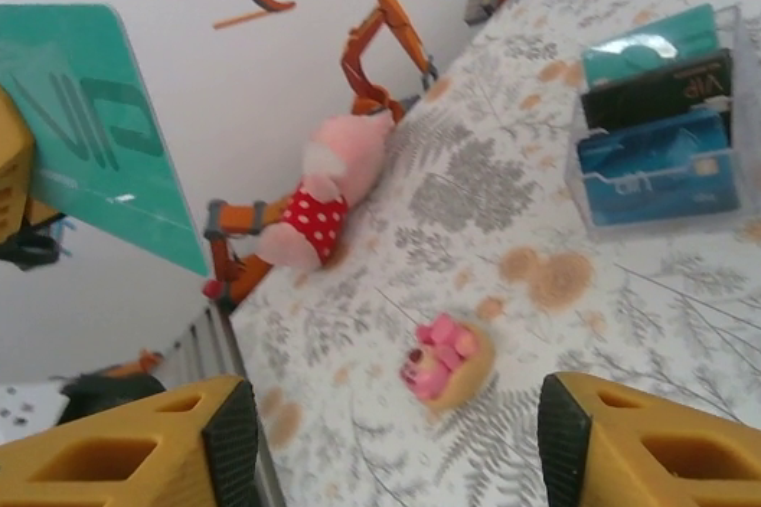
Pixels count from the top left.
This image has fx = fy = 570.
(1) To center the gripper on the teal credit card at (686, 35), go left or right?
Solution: Right, as far as I can tell.
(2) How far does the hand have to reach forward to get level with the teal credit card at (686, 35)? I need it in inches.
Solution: Around 11 inches forward.
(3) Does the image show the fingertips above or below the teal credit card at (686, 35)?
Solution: In the image, the fingertips are below the teal credit card at (686, 35).
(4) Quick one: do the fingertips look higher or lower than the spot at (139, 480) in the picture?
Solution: In the picture, the fingertips appear higher than the spot at (139, 480).
